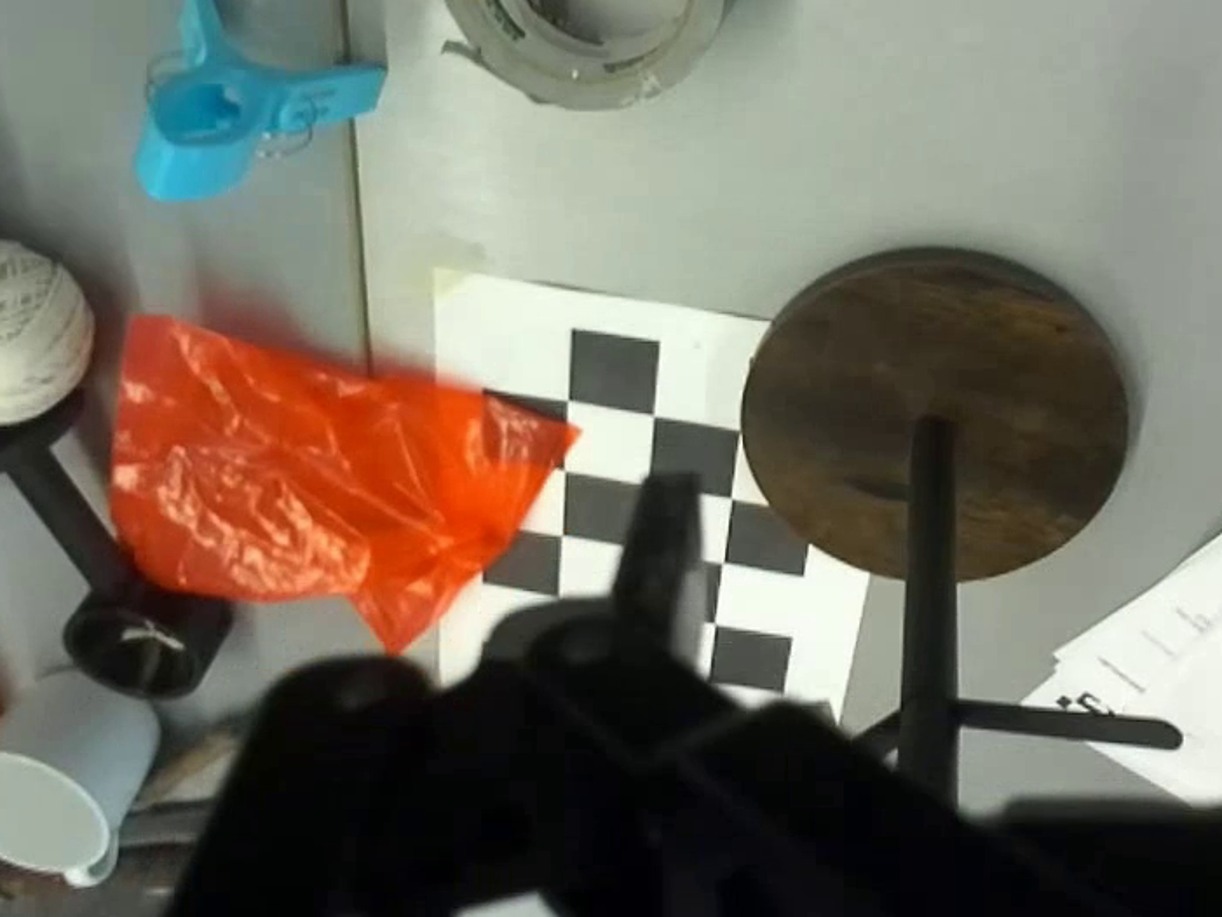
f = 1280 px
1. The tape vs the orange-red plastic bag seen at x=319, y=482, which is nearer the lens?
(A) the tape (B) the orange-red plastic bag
A
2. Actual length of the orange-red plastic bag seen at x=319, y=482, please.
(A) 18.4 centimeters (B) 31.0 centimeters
A
